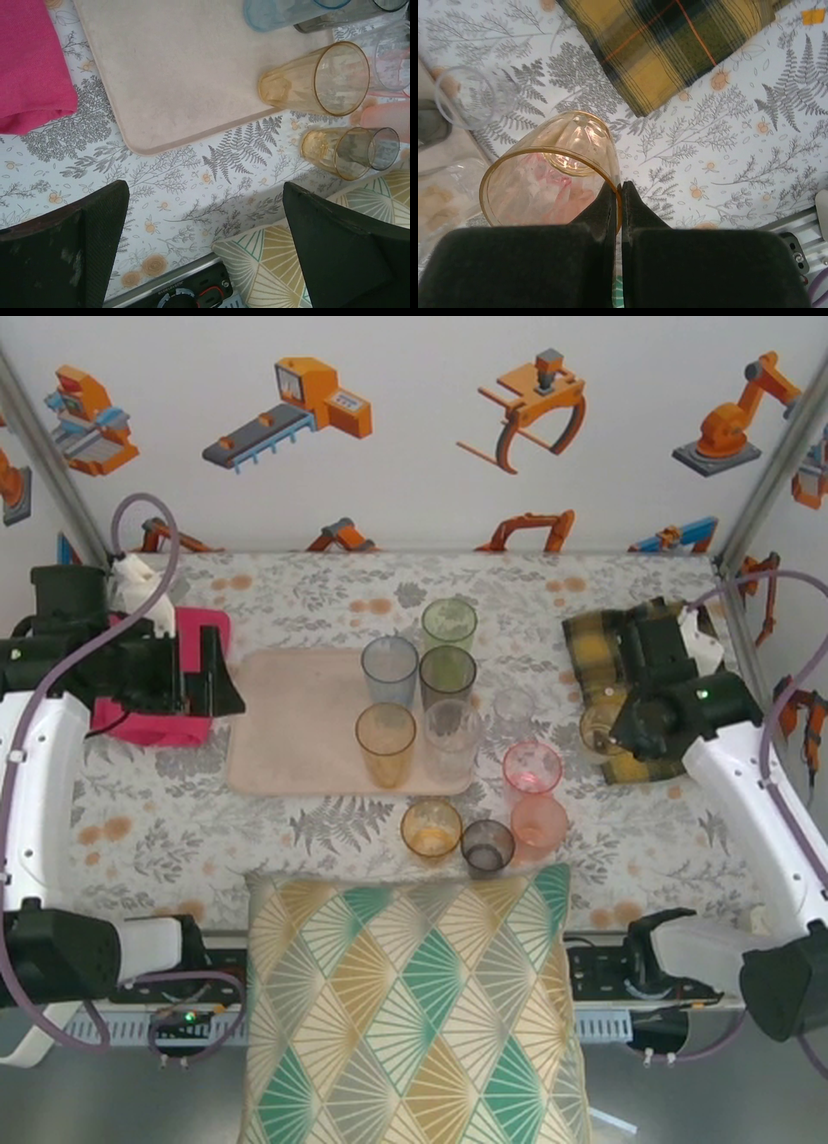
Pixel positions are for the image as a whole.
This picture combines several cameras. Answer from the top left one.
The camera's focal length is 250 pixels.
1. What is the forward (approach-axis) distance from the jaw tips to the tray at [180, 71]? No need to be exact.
24 centimetres from the fingertips.
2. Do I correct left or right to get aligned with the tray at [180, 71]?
Left!
